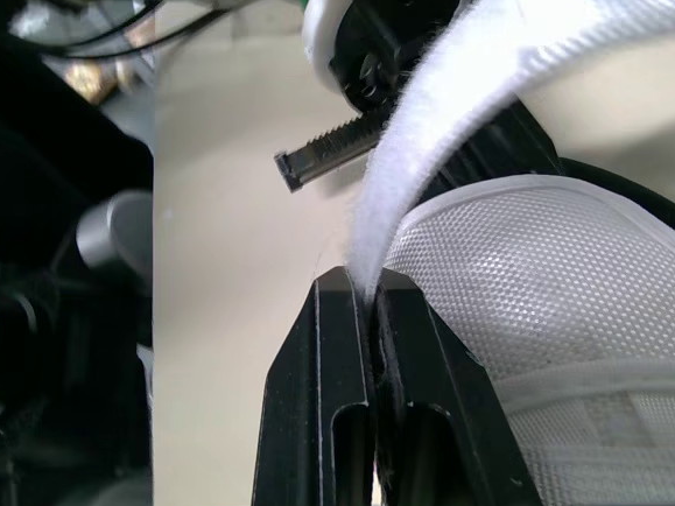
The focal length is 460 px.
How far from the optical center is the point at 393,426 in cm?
6.4

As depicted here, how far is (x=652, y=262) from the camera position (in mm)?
100

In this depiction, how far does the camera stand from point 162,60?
28.3cm

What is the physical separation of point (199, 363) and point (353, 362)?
5.35 inches

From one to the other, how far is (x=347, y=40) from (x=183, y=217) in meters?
0.12

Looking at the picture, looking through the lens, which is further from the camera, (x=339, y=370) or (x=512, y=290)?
(x=512, y=290)

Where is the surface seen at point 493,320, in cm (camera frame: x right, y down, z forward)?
(3.2, 1.4, 9.5)

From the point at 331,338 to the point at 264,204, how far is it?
14.6 cm

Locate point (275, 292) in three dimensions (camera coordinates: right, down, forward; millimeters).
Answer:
(-26, 16, 186)

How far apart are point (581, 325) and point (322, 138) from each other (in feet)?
0.33

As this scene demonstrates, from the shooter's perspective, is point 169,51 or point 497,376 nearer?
point 497,376

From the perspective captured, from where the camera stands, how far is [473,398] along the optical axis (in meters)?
0.06

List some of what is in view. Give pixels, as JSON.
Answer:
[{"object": "mesh band", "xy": [533, 273]}, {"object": "white strap", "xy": [440, 110]}]

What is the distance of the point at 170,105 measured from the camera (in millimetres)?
261

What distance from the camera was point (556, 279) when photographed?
9.6cm

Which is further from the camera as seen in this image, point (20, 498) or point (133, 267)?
point (133, 267)

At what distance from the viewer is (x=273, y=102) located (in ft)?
0.77

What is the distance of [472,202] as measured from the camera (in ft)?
0.36
